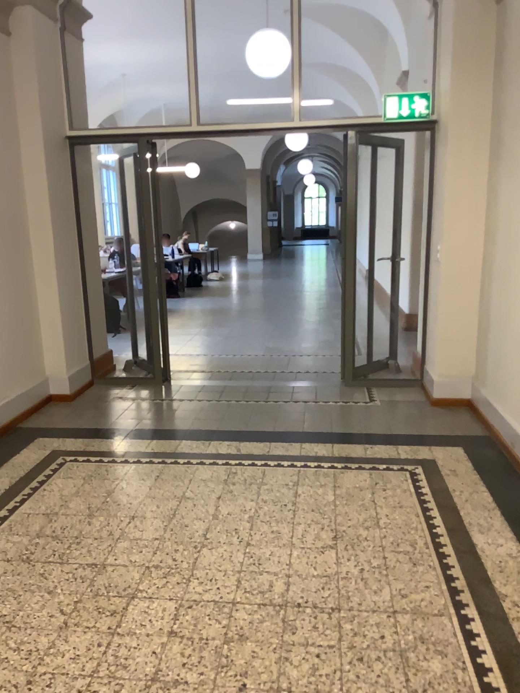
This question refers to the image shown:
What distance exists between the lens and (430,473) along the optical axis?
3225 millimetres

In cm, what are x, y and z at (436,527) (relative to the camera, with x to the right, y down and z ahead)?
(83, 89, 267)

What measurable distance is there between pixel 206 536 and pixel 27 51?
3.79 metres

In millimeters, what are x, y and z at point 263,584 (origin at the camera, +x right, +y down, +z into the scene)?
(16, 988, 2287)

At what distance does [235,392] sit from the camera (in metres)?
4.74

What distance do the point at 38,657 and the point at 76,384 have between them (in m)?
3.11

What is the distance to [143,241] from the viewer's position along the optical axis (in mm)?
4996

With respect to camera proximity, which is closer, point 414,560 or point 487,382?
point 414,560

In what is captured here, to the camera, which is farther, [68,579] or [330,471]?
[330,471]

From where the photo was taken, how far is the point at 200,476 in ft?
10.7

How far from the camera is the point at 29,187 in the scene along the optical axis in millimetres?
4336

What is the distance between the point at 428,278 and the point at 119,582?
3.18m

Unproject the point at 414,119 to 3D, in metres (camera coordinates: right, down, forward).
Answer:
(1.22, -1.73, 4.48)

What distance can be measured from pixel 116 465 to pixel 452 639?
84.1 inches

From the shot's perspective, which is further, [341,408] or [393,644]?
[341,408]

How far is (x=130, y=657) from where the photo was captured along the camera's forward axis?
1.92 metres

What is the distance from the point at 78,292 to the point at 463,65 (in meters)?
3.46

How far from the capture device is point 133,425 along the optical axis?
13.4 ft

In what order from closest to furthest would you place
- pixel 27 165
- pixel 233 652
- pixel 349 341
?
1. pixel 233 652
2. pixel 27 165
3. pixel 349 341

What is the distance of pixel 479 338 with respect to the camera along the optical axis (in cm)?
425

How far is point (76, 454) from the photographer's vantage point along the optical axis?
11.8ft

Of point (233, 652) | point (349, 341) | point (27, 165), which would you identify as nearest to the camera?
point (233, 652)

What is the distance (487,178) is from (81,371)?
11.7ft
